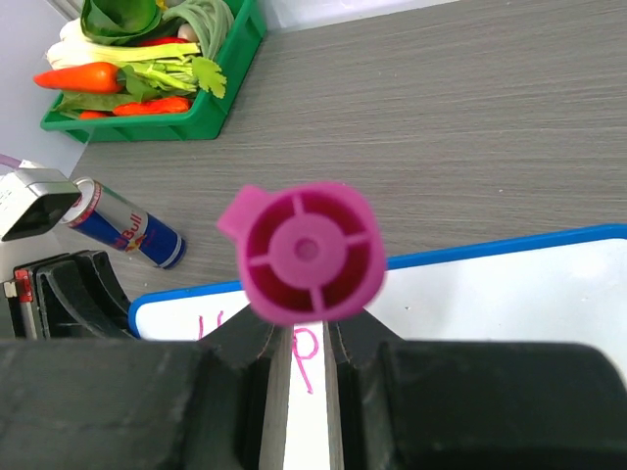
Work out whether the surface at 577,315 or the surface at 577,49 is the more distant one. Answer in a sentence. My answer is the surface at 577,49.
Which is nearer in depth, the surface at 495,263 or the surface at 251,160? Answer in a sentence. The surface at 495,263 sits closer.
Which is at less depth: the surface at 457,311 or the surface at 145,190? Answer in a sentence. The surface at 457,311 is the nearer one.
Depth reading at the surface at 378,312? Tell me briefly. 202 mm, roughly.
